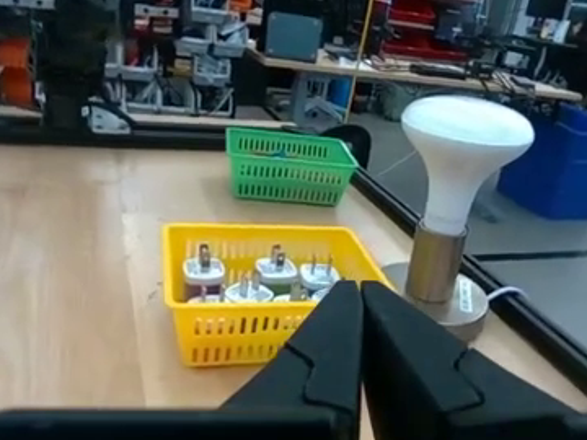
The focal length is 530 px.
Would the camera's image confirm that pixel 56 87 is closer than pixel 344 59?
Yes

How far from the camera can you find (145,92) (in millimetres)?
2285

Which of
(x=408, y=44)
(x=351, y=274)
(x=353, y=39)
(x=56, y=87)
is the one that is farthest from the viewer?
(x=408, y=44)

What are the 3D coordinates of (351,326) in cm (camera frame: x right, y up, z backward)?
(0.9, -1.7, -8.2)

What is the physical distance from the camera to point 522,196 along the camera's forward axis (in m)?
3.360

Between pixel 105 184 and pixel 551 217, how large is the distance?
3.171 m

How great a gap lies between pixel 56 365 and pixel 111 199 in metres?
0.265

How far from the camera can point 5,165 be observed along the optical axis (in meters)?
0.610

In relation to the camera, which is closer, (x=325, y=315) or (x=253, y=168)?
(x=325, y=315)

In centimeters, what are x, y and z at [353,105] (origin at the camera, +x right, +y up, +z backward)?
(51.0, 98.4, -450.6)

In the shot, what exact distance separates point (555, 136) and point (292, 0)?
1.818 meters

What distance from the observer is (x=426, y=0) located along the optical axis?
452.3 centimetres

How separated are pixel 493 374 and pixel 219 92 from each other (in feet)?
7.884

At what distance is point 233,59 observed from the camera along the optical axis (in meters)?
2.348

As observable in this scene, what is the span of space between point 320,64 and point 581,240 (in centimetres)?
184.9

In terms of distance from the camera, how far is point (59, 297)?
398mm

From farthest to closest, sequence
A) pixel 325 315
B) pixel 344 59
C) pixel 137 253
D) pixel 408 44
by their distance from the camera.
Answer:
pixel 408 44
pixel 344 59
pixel 137 253
pixel 325 315

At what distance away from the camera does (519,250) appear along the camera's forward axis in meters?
2.734

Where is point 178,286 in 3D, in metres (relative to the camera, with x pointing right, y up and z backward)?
(-0.085, -0.049, -0.397)

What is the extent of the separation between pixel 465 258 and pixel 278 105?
3.530 m

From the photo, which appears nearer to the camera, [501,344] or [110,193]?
[501,344]

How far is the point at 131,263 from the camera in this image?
45.6cm

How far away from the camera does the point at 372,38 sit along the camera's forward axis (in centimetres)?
283.0
